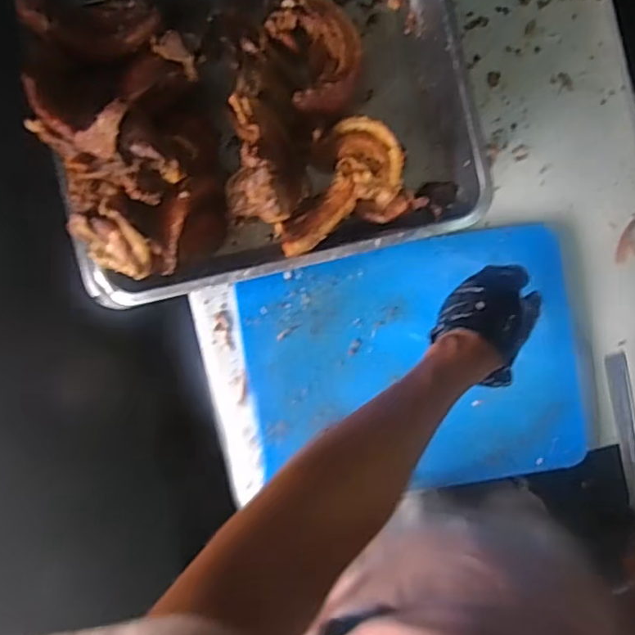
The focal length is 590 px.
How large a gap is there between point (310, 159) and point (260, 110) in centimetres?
7.5

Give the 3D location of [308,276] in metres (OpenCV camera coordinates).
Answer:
(-0.006, -0.045, 0.645)

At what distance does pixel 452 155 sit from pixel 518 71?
0.831 feet

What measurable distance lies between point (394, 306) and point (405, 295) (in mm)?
24

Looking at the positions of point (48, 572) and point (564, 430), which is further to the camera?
point (48, 572)

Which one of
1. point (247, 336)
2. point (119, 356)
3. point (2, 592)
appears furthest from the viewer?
point (119, 356)

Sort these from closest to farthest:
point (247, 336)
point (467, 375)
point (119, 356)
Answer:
point (467, 375) → point (247, 336) → point (119, 356)

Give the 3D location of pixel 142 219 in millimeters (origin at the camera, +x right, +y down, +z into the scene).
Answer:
(-173, -99, 626)

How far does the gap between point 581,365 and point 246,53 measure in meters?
0.540

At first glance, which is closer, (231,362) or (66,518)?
(231,362)

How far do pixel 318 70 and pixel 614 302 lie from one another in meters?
0.463

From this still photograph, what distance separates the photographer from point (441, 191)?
2.147ft

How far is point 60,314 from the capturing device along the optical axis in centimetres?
89.5

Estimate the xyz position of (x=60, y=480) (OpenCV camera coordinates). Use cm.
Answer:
(-36.6, 23.6, 90.7)

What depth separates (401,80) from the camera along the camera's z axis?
0.677 metres

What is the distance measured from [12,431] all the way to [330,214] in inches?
22.11

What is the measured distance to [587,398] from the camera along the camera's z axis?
2.301ft

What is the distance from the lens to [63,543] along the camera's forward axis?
906 millimetres

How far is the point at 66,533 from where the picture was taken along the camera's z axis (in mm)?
912

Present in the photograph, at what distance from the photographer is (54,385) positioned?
0.897m

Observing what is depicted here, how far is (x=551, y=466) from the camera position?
2.263 ft

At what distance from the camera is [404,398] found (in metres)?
0.516

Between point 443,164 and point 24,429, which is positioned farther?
point 24,429
